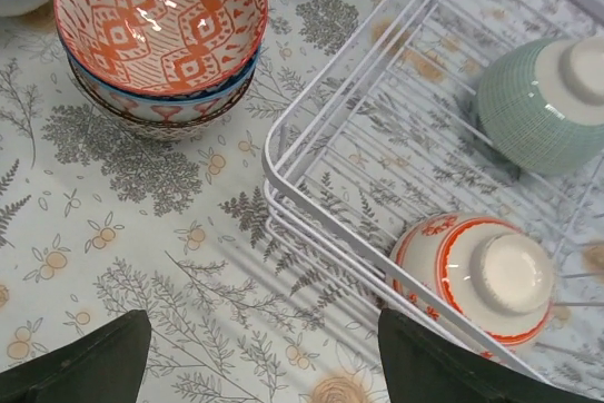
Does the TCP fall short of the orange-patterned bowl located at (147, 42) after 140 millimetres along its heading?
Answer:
Yes.
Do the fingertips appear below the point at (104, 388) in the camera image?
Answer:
No.
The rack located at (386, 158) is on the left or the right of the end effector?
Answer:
Should be right.
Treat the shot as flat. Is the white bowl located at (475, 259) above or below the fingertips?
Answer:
The white bowl located at (475, 259) appears above the fingertips in the shot.
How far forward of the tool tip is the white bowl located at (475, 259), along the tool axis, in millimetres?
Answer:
About 85 millimetres, forward only.
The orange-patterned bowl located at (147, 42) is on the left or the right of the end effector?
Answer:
Confirmed: left.
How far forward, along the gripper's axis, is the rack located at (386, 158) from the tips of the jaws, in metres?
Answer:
Approximately 0.211 metres.
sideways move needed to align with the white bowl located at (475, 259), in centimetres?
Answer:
12.3 centimetres right to line up with the white bowl located at (475, 259).
